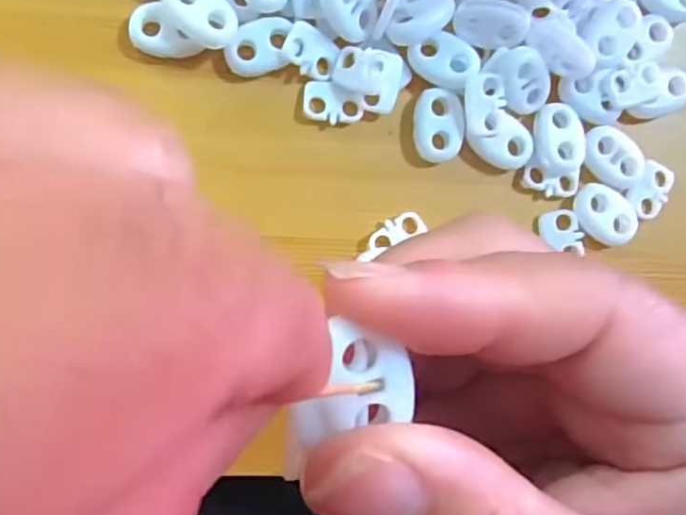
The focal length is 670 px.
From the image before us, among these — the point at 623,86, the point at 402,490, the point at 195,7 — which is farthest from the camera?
the point at 623,86

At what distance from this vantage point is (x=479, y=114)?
19.9cm

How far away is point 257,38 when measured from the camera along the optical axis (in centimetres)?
19.1

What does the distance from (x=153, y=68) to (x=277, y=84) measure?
0.04 m

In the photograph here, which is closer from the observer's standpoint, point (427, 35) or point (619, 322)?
point (619, 322)

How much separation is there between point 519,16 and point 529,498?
144 millimetres

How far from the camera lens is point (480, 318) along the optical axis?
0.311 feet

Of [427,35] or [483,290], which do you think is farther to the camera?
[427,35]

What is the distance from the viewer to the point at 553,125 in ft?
0.67

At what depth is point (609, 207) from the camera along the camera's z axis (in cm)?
21.1

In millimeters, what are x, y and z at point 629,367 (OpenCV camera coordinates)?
(43, 16, 101)

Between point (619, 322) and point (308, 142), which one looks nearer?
point (619, 322)

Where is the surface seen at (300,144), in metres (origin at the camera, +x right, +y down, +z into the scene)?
(-0.013, -0.034, 0.199)

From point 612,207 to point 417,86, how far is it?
72mm

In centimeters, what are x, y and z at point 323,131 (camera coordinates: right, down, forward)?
(-0.6, -3.8, 20.1)

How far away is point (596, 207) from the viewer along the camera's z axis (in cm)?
21.1

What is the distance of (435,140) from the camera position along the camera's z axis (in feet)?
0.67

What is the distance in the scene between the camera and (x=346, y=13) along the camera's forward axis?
189 millimetres

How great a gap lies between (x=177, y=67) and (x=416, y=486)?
5.65 inches

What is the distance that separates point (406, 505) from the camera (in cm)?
9.5

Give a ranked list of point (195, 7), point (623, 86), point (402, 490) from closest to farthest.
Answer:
point (402, 490) → point (195, 7) → point (623, 86)

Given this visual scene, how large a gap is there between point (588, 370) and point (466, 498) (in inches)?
1.05

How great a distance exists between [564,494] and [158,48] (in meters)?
0.15
